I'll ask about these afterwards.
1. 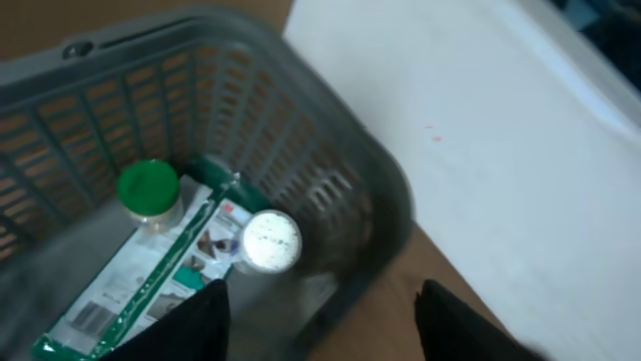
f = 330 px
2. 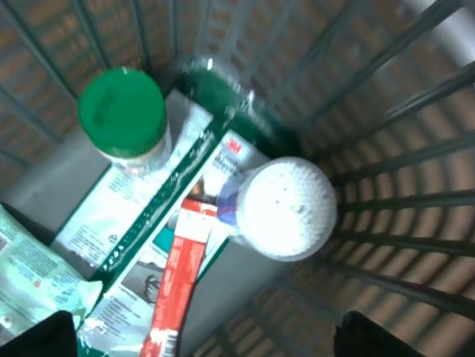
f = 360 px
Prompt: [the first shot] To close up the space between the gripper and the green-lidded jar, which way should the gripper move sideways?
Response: left

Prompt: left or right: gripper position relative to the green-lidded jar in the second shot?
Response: right

